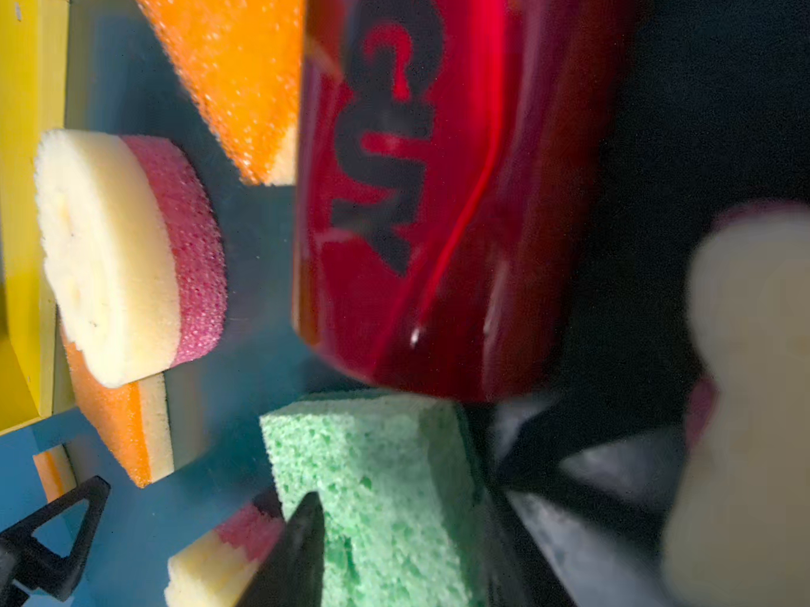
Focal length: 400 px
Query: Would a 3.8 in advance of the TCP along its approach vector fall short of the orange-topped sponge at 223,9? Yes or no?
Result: no
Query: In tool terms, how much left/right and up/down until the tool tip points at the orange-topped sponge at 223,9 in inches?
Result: left by 1.5 in; up by 3.9 in
